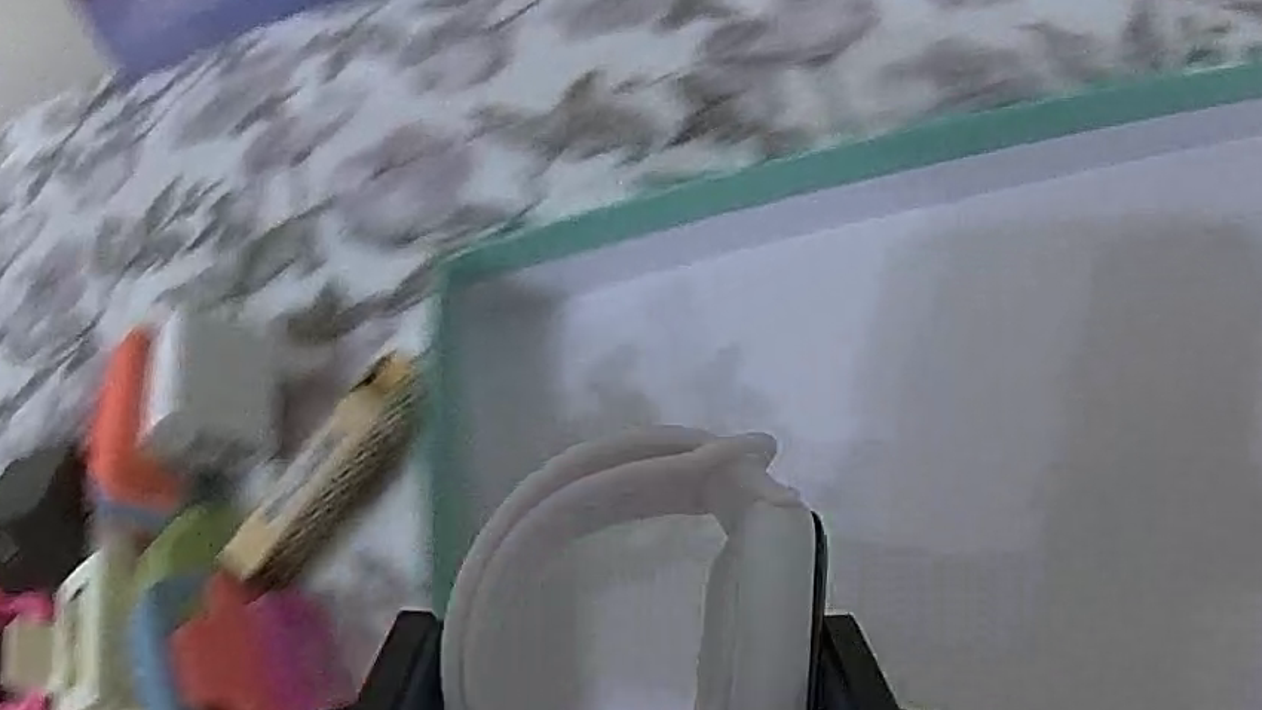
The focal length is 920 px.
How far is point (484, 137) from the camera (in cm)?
33.1
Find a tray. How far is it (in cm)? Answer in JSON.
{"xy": [1179, 462], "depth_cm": 20.4}
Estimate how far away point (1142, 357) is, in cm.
22.2
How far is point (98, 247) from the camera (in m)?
0.39
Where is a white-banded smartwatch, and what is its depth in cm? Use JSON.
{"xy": [766, 577], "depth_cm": 10.6}
